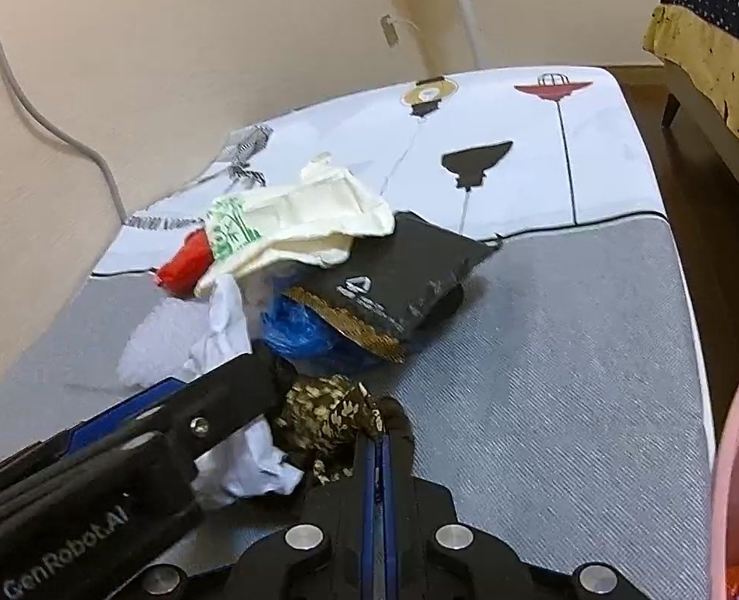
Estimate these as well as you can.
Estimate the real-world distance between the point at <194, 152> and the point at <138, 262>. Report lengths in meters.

The direct distance between the point at <194, 152> and the point at <138, 262> works out to 0.215 meters.

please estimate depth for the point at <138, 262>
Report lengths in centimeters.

From where the picture was taken, the point at <138, 262> is about 38.6 centimeters away.

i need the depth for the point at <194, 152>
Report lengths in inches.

The distance between the lens and the point at <194, 152> is 21.1 inches.

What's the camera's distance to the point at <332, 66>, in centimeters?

The point at <332, 66> is at a depth of 86.3 centimeters.

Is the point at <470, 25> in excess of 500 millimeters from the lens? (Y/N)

Y

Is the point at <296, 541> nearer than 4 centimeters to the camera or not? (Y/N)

N

